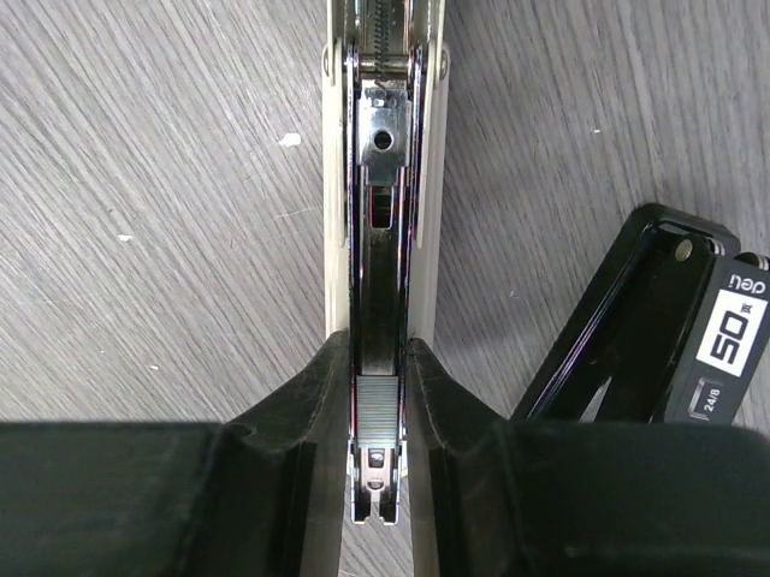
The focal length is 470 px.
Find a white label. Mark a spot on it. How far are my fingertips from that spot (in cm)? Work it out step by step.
Where the fingertips would meet: at (377, 345), depth ≈ 14.9 cm
White label: at (736, 315), depth ≈ 11.2 cm
Forward = object depth − fingertip depth = 11.2 − 14.9 = -3.7 cm
Right of the fingertips ≈ 8.7 cm
Down from the fingertips ≈ -1.1 cm
Distance = √(forward² + right² + down²) = √((-3.7)² + 8.7² + (-1.1)²) = 9.5 cm
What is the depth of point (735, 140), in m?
0.13
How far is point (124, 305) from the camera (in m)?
0.16
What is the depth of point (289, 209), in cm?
14.0
